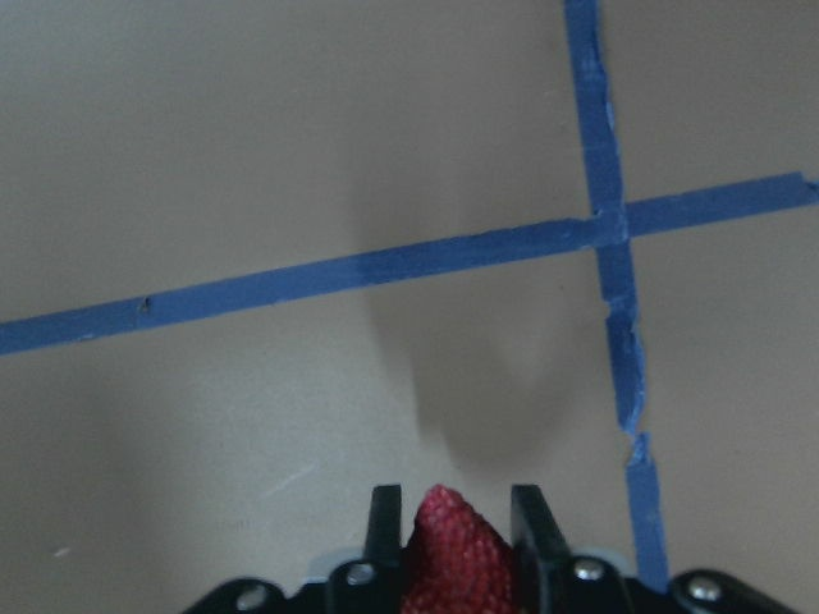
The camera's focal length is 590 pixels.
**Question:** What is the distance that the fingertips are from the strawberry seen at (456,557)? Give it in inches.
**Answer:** Right now, the strawberry seen at (456,557) is 1 inch from the gripper tips.

